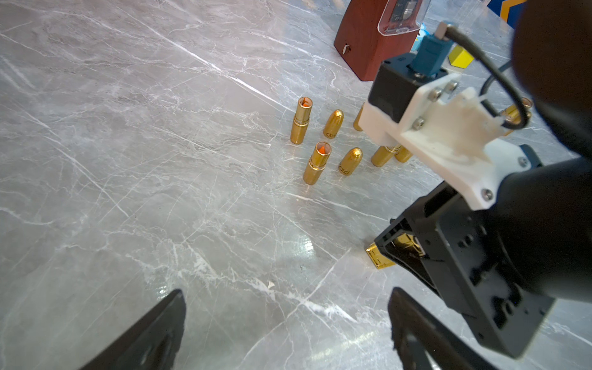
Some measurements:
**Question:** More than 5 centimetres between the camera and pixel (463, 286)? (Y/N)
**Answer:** Y

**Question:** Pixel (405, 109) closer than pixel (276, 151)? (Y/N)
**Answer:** Y

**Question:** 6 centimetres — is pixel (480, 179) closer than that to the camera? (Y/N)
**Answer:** N

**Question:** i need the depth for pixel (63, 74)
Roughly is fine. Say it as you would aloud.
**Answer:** twenty-six centimetres

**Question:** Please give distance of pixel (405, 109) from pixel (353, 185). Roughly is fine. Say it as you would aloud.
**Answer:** fourteen centimetres

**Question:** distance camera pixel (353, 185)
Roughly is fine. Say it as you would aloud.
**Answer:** twenty-six centimetres

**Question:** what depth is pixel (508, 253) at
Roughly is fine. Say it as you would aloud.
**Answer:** eleven centimetres

